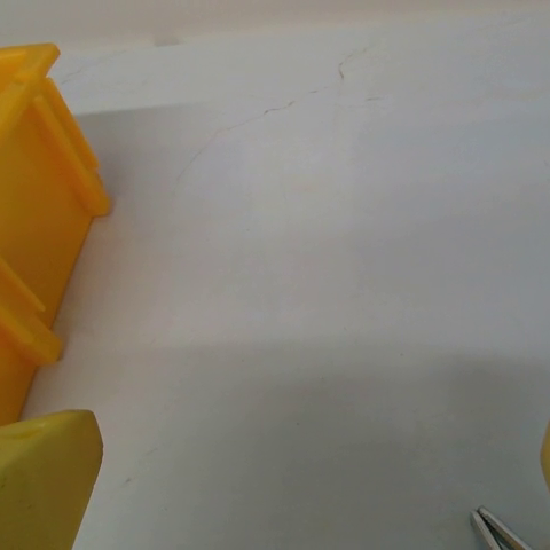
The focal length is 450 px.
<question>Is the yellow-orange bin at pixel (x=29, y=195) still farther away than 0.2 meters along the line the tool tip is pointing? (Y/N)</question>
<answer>N</answer>
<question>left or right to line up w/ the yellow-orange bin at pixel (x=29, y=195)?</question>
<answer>Should be left.</answer>
